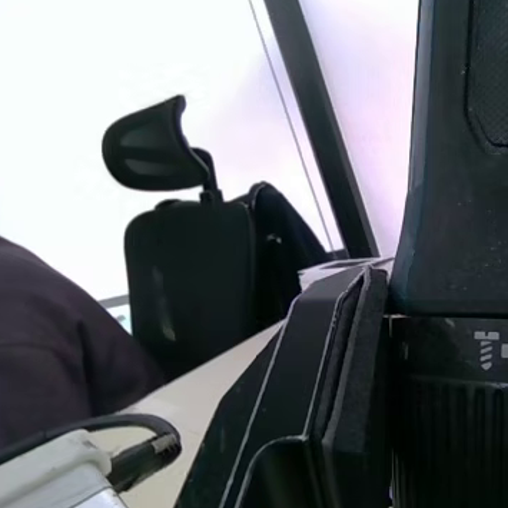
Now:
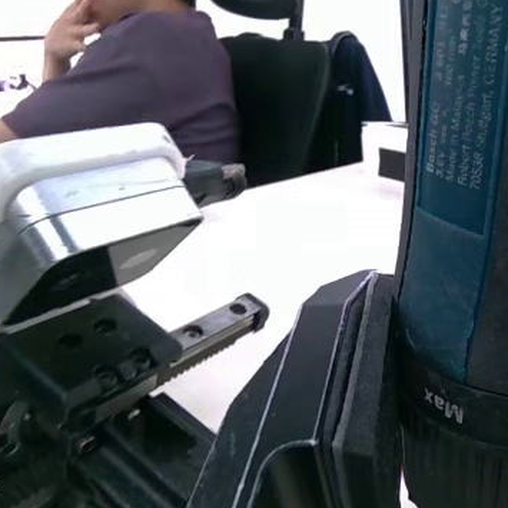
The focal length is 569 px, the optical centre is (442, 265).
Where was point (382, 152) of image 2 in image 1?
hidden
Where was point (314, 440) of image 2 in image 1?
on the gripper
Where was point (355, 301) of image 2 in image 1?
on the gripper
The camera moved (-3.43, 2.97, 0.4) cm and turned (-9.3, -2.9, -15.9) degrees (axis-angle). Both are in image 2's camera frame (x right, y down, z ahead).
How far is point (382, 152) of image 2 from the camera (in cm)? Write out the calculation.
Same point in image 1: hidden, so can't triangulate
Depth by eye ≈ 72.3 cm
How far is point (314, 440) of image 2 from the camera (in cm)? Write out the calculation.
Same point in image 1: it moves with the camera, so can't triangulate
Depth by eye ≈ 5.8 cm
